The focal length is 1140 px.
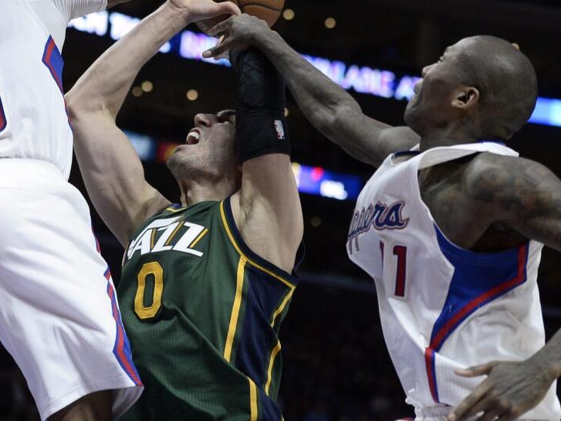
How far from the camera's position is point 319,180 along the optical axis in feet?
78.8

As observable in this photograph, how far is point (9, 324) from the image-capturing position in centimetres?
338

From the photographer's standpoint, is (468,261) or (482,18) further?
(482,18)

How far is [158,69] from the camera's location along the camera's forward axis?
2347 centimetres

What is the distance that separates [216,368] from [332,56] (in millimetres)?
19891

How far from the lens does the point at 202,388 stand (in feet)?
13.4

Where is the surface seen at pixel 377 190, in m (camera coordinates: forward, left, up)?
(3.67, -0.31, 0.07)

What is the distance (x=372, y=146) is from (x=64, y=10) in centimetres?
122

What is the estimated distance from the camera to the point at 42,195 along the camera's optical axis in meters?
3.49

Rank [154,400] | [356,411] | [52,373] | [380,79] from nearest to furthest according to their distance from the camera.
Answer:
[52,373]
[154,400]
[356,411]
[380,79]

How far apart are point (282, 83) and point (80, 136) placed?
96 centimetres

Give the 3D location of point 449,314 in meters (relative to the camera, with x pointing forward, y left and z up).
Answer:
(3.45, -0.51, -0.31)

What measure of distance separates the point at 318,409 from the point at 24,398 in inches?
189

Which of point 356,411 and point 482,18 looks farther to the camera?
point 482,18

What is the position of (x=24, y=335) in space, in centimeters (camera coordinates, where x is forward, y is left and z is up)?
(336, 76, -37)

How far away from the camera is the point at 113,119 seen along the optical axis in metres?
5.16

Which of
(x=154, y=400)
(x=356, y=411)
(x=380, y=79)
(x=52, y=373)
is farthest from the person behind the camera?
(x=380, y=79)

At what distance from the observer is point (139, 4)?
73.5 ft

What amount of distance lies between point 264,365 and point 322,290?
18.7 metres

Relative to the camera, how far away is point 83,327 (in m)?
3.37

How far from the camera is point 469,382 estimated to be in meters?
3.41

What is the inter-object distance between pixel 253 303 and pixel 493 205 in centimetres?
127
